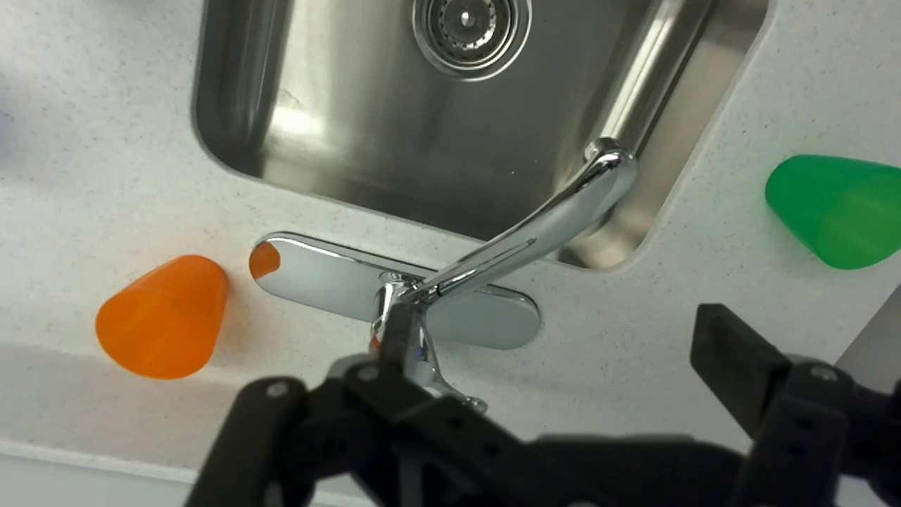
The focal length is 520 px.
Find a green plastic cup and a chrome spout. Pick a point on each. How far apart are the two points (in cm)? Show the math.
Green plastic cup: at (838, 211), depth: about 35.5 cm
Chrome spout: at (529, 242), depth: about 29.9 cm
Difference across the image: about 22.1 cm
Depth difference = 35.5 - 29.9 = 5.6 cm
Total distance = sqrt(difference across the image^2 + depth difference^2) = sqrt(22.1^2 + 5.6^2) = 22.8 cm
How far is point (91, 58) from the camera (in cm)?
35.7
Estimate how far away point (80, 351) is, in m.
0.459
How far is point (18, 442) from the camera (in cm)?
37.7
